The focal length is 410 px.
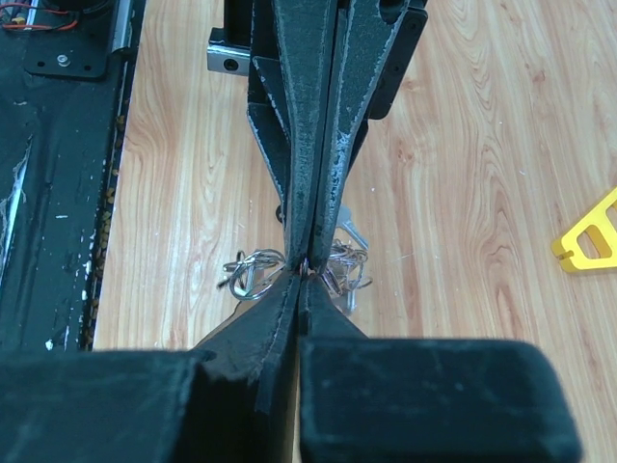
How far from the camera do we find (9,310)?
0.321 meters

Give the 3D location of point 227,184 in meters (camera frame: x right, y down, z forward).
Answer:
(-0.075, -0.043, 0.386)

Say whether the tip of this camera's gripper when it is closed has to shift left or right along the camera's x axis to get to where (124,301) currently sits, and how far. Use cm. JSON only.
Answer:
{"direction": "left", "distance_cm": 14.6}

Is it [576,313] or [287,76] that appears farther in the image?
[576,313]

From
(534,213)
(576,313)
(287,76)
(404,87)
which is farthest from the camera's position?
(404,87)

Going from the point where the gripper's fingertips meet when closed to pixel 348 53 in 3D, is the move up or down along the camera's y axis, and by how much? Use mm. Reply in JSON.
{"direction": "up", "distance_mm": 67}

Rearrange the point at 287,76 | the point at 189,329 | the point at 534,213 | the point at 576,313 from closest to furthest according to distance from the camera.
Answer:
the point at 287,76 → the point at 189,329 → the point at 576,313 → the point at 534,213

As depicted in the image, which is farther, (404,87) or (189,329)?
(404,87)

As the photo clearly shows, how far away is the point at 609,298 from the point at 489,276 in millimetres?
133

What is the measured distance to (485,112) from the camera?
18.34 inches

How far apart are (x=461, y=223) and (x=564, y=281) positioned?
12.0 centimetres

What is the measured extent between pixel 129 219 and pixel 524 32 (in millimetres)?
526

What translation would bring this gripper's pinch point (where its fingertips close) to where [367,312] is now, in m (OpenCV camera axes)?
(0.055, 0.054, 0.217)

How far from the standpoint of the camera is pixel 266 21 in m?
0.141

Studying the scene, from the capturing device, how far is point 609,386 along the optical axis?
1.241ft

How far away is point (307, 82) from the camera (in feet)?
0.383

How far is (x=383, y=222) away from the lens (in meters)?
0.398

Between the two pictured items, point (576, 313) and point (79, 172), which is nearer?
point (79, 172)

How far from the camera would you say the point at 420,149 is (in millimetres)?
434

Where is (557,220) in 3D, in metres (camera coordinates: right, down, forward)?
(0.266, -0.012, 0.431)

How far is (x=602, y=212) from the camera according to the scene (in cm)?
42.5

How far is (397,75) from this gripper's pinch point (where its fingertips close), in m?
0.089

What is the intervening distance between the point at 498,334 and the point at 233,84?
356 millimetres

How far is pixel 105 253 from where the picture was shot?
34.9 cm

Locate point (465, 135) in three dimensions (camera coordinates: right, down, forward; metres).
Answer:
(0.173, -0.106, 0.450)

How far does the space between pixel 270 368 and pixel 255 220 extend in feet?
1.035

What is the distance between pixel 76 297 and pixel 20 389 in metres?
0.343
